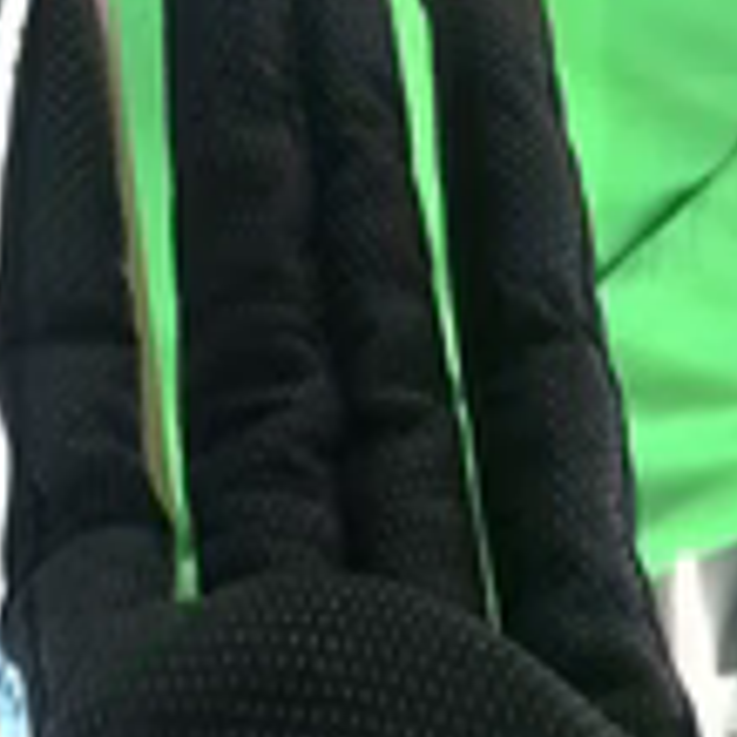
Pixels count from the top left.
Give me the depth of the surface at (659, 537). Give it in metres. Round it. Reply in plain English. It's about 1.6 meters away.
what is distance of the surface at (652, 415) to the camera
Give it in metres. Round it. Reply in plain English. 1.6 meters.
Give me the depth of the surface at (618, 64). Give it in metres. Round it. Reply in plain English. Around 1.5 meters.
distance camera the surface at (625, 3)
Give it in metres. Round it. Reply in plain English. The depth is 1.5 meters.
